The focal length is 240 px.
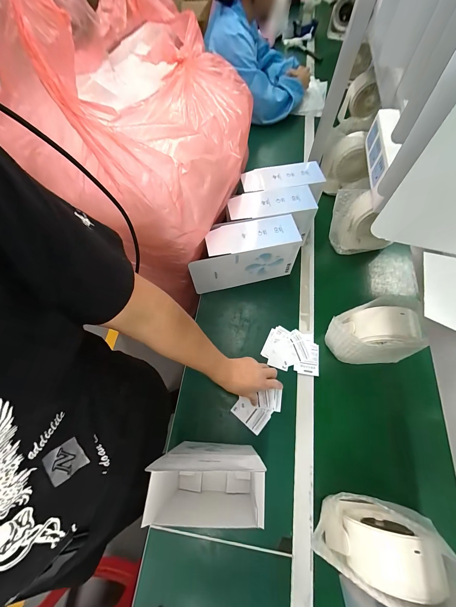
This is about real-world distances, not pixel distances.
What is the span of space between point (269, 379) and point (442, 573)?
364 mm

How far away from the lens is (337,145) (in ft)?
2.580

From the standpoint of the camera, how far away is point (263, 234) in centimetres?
62.6

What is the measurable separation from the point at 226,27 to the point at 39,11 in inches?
36.12

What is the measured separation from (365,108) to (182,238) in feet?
3.583

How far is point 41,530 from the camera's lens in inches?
8.87

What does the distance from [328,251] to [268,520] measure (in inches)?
29.29

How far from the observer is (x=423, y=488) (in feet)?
2.155

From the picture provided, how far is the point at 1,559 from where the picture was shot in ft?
0.653

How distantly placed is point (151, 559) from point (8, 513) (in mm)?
556

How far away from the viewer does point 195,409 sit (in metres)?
0.598

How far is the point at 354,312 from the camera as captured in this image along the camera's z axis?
54.5 centimetres

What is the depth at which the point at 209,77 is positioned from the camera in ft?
1.881

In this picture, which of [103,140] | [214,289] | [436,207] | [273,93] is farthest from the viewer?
[273,93]

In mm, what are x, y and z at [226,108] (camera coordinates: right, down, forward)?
(-3, -445, 554)

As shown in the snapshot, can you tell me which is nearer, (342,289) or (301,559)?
(301,559)

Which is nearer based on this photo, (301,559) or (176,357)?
(176,357)

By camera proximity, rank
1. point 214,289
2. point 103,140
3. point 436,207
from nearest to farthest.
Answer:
point 436,207, point 103,140, point 214,289

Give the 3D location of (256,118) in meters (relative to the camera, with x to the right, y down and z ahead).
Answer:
(0.126, -0.805, 1.053)

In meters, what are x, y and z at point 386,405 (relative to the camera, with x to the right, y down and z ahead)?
(0.484, 0.311, 0.739)

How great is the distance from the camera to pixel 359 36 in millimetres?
558

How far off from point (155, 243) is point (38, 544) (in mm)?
462

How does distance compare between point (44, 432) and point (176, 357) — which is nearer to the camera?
point (44, 432)
